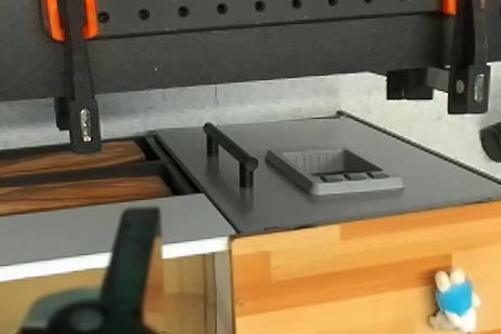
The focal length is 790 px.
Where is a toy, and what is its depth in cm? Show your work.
Pixel: (459, 303)
Edge pixels: (452, 329), (460, 269)
Apparent size = sqrt((460 - 452)^2 + (329 - 269)^2) = 61 px
True size ≈ 6.2 cm
Depth = focal length * true size / apparent size = 790 * 6.2 / 61 = 80.3 cm
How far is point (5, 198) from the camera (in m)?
0.97
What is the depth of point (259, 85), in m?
1.32
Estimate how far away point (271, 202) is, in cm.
85.1
